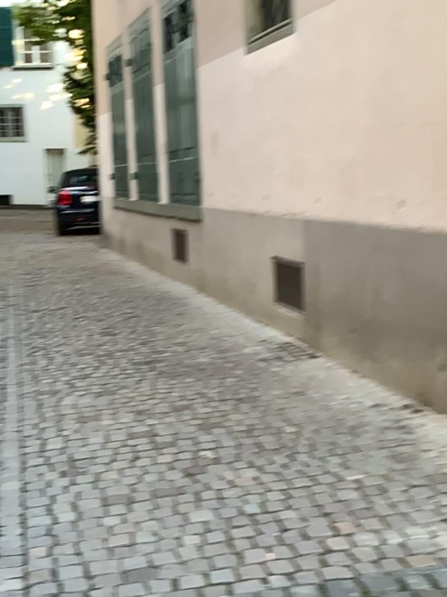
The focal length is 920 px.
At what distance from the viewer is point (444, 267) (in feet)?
14.3

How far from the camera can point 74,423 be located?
15.2ft

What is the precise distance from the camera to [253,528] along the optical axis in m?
3.26

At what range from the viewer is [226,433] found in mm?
4397

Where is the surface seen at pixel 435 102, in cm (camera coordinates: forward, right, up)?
(434, 100, 93)

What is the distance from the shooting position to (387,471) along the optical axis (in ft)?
12.3

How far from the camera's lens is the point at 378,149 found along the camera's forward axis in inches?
194

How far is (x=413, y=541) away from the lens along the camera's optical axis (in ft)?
10.0

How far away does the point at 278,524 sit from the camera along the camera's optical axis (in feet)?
10.8

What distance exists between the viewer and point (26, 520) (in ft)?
11.3
